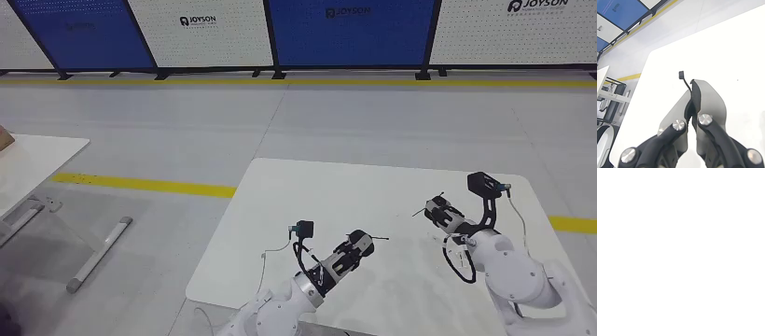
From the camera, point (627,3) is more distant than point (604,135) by 1.46 m.
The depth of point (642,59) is 2.38 m.
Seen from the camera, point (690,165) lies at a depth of 0.30 m.
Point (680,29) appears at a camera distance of 1.87 m.
